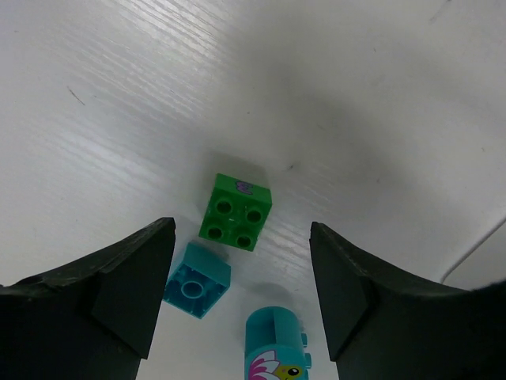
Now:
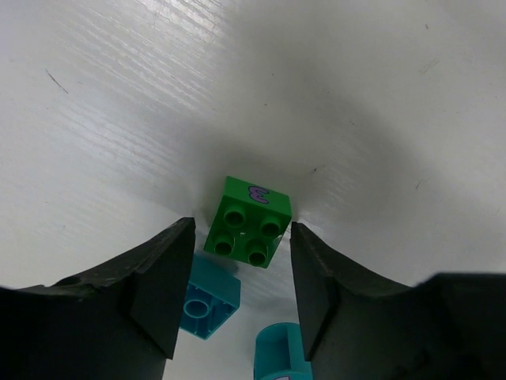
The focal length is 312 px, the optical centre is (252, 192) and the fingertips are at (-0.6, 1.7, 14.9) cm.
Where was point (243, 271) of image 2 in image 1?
[234, 257]
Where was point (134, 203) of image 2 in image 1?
[137, 198]
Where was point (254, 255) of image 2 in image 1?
[242, 239]
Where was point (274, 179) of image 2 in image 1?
[257, 175]
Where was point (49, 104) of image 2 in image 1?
[69, 114]
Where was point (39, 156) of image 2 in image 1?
[58, 158]
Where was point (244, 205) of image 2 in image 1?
[232, 196]
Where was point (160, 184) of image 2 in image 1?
[160, 181]
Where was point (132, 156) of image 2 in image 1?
[136, 157]
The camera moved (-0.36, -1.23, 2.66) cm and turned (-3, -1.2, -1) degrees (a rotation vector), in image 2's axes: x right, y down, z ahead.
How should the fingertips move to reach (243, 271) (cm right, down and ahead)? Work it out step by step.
Same point in image 1: (234, 257)
Lens distortion: small
Corrected for the turn = (234, 257) rotated by (3, 1.2, 1) degrees = (240, 240)
Disparity in y = 240 - 271 = -31 px
Pixels from centre = 240 - 192 = 48 px
Depth = (focal length × move down - pixels from centre × move ahead) / disparity = (312 × (-1.23) - 48 × 2.66) / (-31) = (-383.76 - 127.68) / (-31) = -511.44 / (-31) = 16.5 cm
Right of the camera = (x - centre x) × depth / focal length = (243 - 252) × 16.5 / 312 = -0.5 cm
Down from the camera = (y - centre y) × depth / focal length = (271 - 192) × 16.5 / 312 = 4.2 cm
Offset = (right, down, depth) - fingertips = (-0.5, 4.2, 16.5) - (-0.6, 1.7, 14.9) = (0.1, 2.5, 1.6) cm
Would the fingertips close on that exact spot? no
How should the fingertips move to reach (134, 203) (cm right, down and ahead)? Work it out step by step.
Same point in image 1: (137, 198)
Lens distortion: small
Corrected for the turn = (137, 198) rotated by (3, 1.2, 1) degrees = (144, 180)
Disparity in y = 180 - 203 = -23 px
Pixels from centre = 180 - 192 = -12 px
Depth = (focal length × move down - pixels from centre × move ahead) / disparity = (312 × (-1.23) - (-12) × 2.66) / (-23) = (-383.76 - (-31.92)) / (-23) = -351.84 / (-23) = 15.3 cm
Right of the camera = (x - centre x) × depth / focal length = (134 - 252) × 15.3 / 312 = -5.8 cm
Down from the camera = (y - centre y) × depth / focal length = (203 - 192) × 15.3 / 312 = 0.5 cm
Offset = (right, down, depth) - fingertips = (-5.8, 0.5, 15.3) - (-0.6, 1.7, 14.9) = (-5.2, -1.2, 0.4) cm
Would the fingertips close on that exact spot? no
